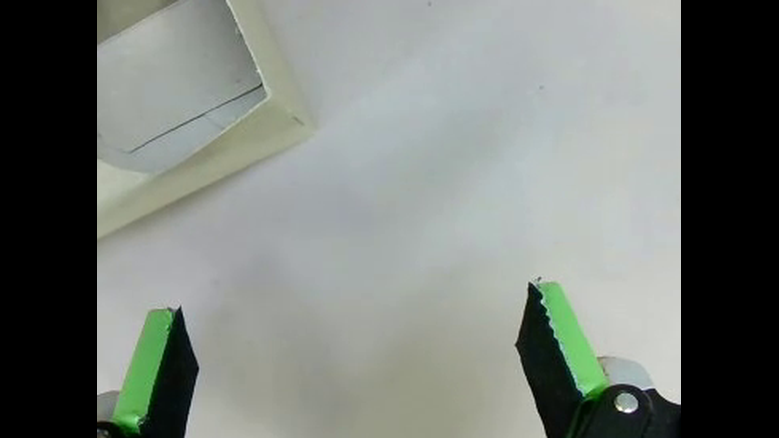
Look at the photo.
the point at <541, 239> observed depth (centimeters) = 23.3
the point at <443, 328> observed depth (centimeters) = 23.4
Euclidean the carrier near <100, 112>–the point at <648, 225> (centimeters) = 24.6
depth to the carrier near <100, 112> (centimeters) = 23.5
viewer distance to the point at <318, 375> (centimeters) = 23.6
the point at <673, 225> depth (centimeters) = 23.2
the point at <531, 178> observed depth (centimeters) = 23.2
